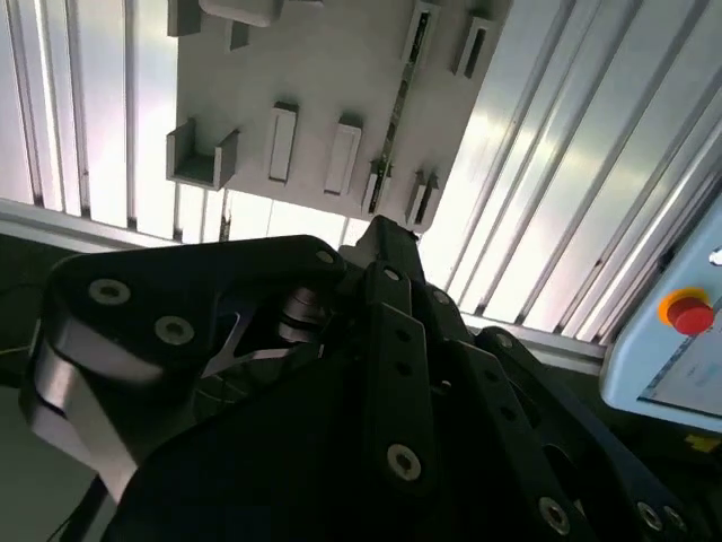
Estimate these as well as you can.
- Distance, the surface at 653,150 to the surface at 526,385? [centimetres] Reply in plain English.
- Approximately 30.3 centimetres.
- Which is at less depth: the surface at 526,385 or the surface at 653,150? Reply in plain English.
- The nearer one is the surface at 526,385.
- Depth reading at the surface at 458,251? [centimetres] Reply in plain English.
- It's roughly 38.4 centimetres from the lens.
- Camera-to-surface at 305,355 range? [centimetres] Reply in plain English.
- I'd say 11.0 centimetres.
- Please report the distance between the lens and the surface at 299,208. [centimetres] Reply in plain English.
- About 36.8 centimetres from the camera.
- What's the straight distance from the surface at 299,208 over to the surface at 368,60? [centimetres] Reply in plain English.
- My estimate is 12.6 centimetres.
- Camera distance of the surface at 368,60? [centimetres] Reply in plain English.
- Around 29.9 centimetres.
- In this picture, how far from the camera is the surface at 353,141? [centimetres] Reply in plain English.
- The camera is 31.8 centimetres from the surface at 353,141.
